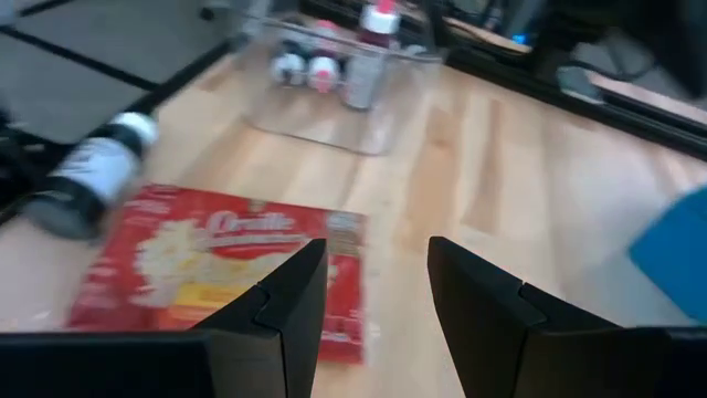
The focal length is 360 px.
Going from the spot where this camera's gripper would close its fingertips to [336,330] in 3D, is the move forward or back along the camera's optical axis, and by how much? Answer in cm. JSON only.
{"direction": "forward", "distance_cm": 10.2}

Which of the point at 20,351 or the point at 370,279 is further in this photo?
the point at 370,279

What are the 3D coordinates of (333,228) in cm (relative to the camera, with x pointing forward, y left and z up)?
(25.3, 1.4, -2.2)

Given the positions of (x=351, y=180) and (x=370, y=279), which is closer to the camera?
(x=370, y=279)

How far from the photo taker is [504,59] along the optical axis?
504mm

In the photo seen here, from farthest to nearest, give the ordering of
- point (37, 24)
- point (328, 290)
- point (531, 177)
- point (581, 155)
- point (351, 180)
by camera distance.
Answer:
point (37, 24)
point (581, 155)
point (531, 177)
point (351, 180)
point (328, 290)

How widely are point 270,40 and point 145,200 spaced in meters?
0.232

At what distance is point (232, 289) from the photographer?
0.212 meters

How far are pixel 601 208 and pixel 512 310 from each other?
376 millimetres

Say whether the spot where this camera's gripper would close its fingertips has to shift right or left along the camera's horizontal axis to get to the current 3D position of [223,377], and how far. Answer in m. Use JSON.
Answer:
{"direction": "left", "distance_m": 0.025}

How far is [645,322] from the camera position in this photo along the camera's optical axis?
27.9cm

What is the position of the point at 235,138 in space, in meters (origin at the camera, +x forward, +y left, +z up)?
(0.315, 0.102, 0.050)

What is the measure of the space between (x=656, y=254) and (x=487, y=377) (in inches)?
13.00

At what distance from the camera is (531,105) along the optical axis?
0.479 metres

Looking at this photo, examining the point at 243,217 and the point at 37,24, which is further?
the point at 37,24

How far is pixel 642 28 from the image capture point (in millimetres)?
209

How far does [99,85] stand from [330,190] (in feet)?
5.664

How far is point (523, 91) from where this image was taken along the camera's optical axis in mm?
491

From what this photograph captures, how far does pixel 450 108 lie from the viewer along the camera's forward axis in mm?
428

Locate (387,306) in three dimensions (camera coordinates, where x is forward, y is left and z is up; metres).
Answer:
(0.242, -0.023, -0.074)

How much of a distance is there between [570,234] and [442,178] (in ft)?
0.416

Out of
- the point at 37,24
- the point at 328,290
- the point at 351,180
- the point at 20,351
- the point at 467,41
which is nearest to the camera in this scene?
the point at 20,351

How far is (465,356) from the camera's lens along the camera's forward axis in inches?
3.21

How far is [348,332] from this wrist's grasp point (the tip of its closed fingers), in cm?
12.0

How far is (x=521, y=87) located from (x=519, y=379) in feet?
1.664

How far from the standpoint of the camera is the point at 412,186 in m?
0.324

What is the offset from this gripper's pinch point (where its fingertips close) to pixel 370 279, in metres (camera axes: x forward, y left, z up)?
(0.144, -0.002, -0.040)
